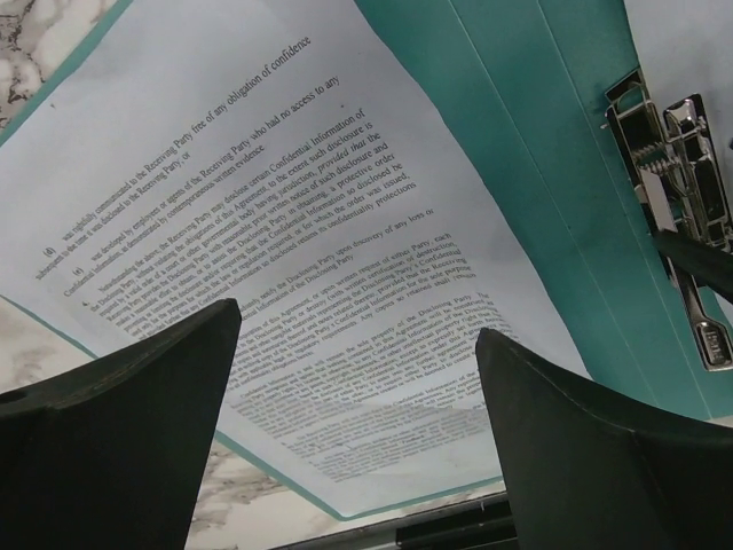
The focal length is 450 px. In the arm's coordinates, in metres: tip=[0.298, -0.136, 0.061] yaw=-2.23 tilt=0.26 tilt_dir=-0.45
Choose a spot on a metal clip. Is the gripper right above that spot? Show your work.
Metal clip: pixel (670, 160)
Where the gripper would land: (360, 260)
Error right in the picture ≈ 0.102 m
Error up in the picture ≈ 0.049 m
Picture right, in the arm's axes = (cos(yaw), sin(yaw)) = (cos(-2.23), sin(-2.23)) = (-0.612, -0.790)
Picture up, in the arm's axes = (-sin(yaw), cos(yaw)) = (0.790, -0.612)
Move = error right * picture right + error up * picture up = 0.102 * (-0.612, -0.790) + 0.049 * (0.790, -0.612) = (-0.024, -0.111) m
Goal = tip + move = (0.298, -0.136) + (-0.024, -0.111) = (0.274, -0.247) m
Length of the move = sqrt((-0.024)^2 + (-0.111)^2) = 0.114 m
Lined up (within 0.02 m)? 0.114 >= 0.02, so no
